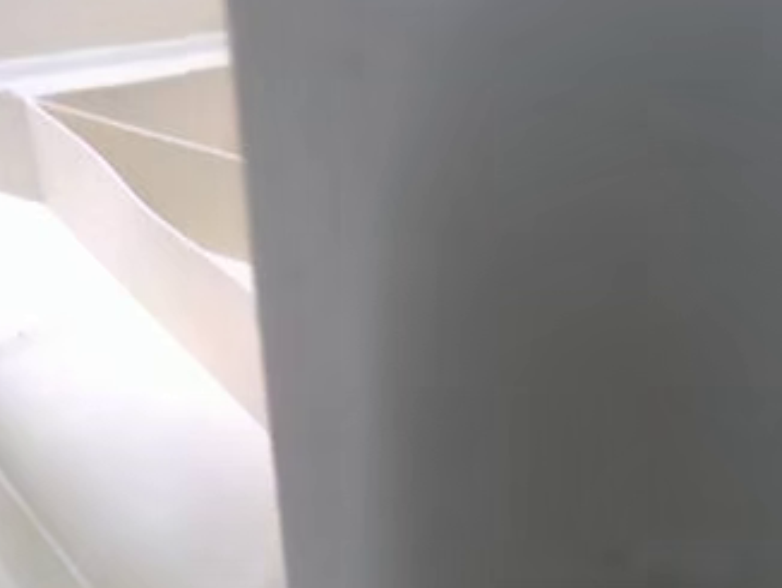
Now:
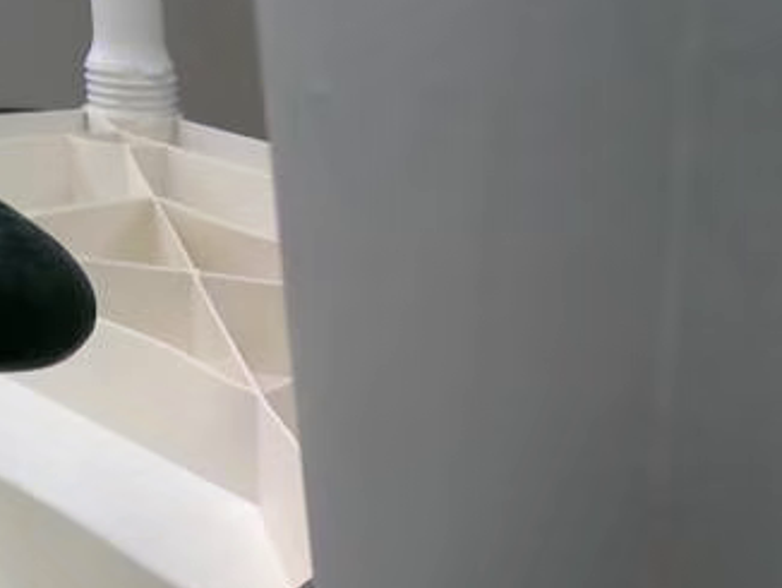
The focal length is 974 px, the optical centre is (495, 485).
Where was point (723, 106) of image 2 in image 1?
out of view
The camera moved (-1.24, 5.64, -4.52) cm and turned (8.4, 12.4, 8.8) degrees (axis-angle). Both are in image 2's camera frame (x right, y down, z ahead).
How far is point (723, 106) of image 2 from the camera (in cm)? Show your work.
Same point in image 1: out of view, so can't triangulate
Depth ≈ 4.6 cm
